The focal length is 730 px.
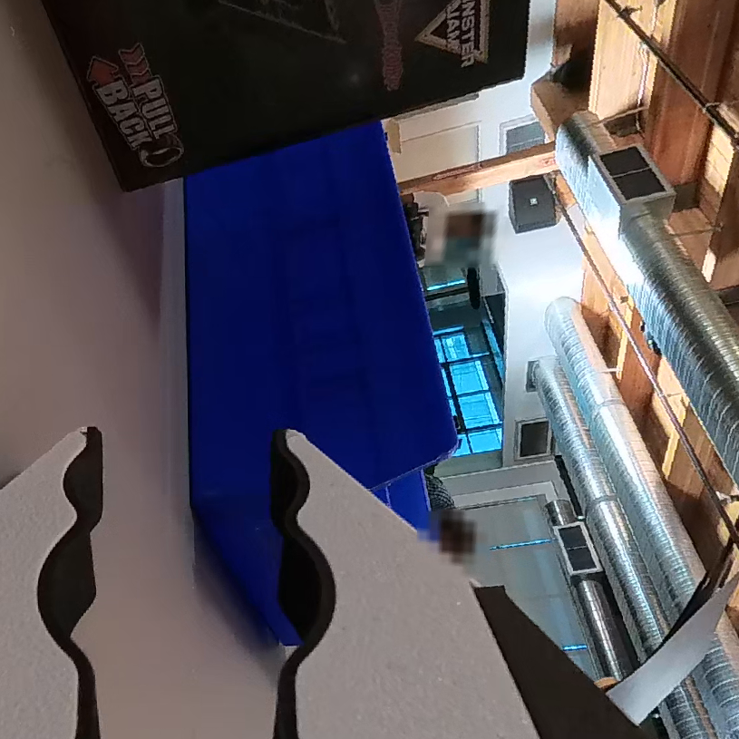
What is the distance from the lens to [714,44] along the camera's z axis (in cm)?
565.7

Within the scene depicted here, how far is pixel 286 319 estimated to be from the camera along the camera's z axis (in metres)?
0.32

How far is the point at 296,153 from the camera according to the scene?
1.272 feet

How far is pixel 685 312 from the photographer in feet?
16.02

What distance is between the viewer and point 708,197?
5.83m

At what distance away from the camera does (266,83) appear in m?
0.26
